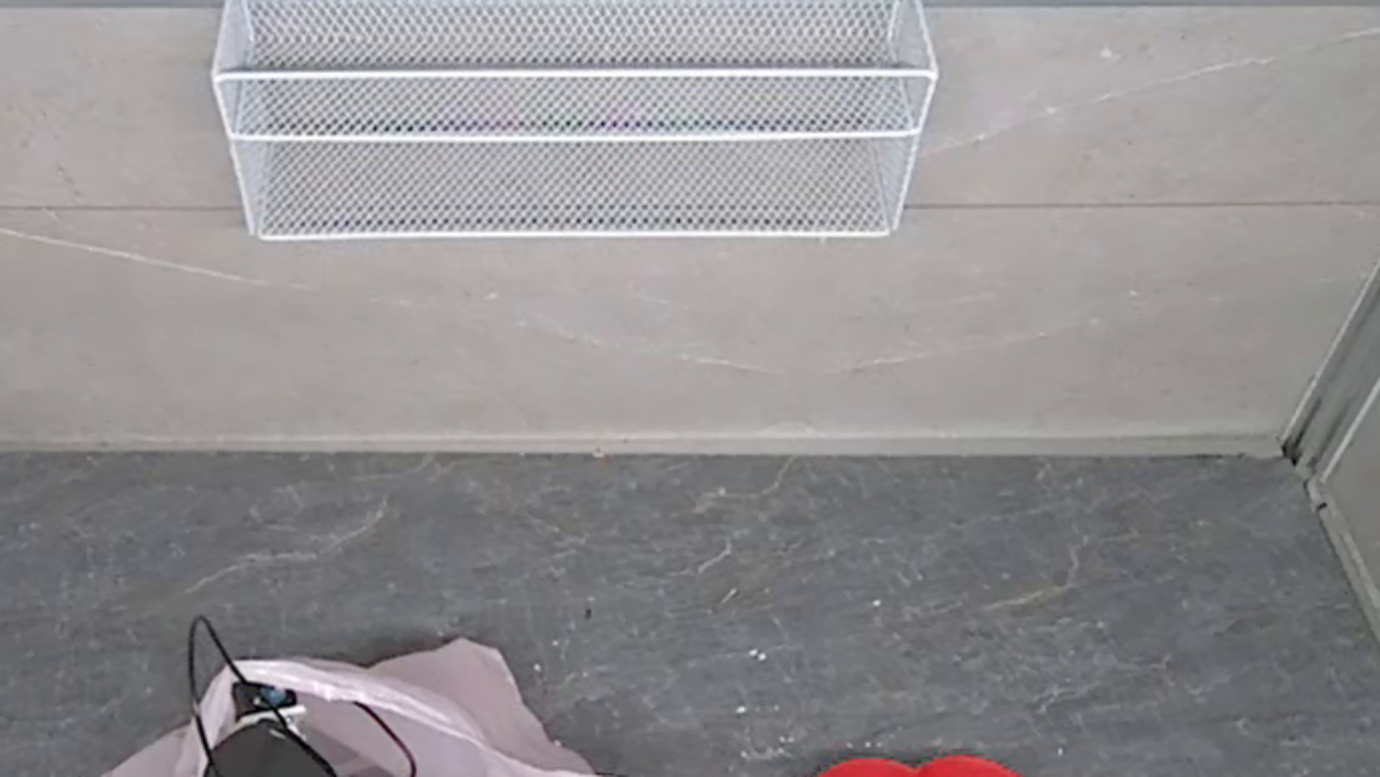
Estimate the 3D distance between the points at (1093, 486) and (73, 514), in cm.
84.1
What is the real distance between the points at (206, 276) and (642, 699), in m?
0.469
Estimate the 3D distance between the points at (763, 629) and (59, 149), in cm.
62.3
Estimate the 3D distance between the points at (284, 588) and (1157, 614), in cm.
67.6
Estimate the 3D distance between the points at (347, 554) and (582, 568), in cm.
18.7
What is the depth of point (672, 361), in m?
1.201
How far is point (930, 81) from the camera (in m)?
0.868
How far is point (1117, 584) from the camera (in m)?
1.156
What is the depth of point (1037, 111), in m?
1.030
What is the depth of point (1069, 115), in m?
1.032
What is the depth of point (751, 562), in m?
1.160
